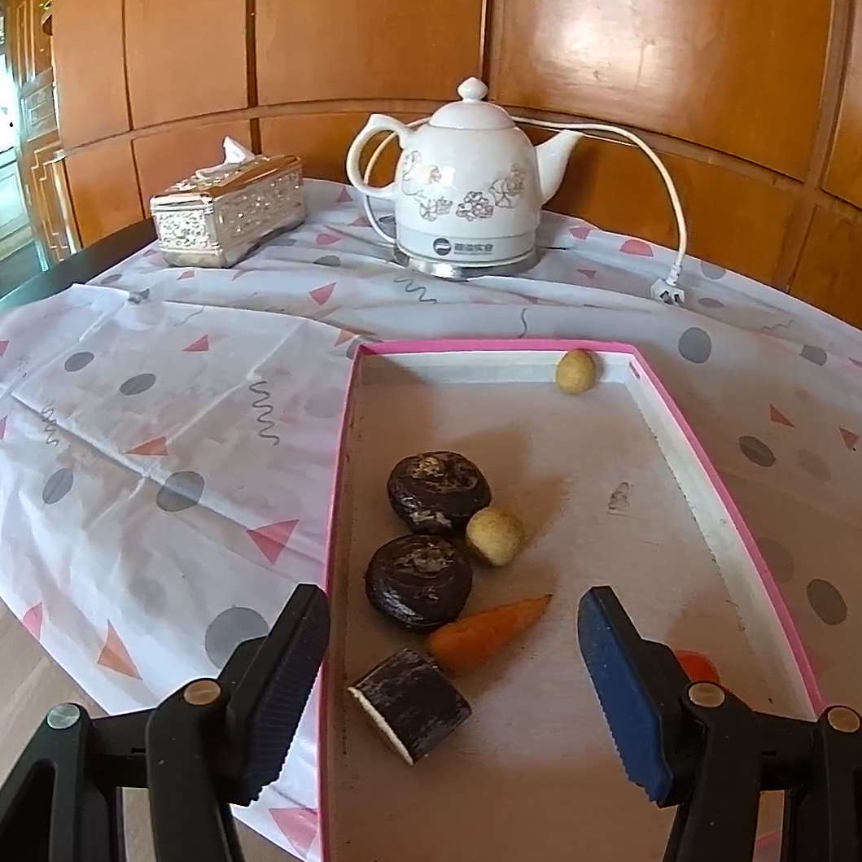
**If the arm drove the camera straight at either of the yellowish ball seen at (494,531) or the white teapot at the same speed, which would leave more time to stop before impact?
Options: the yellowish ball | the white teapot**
the white teapot

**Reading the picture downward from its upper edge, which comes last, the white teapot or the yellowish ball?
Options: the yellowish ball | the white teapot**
the yellowish ball

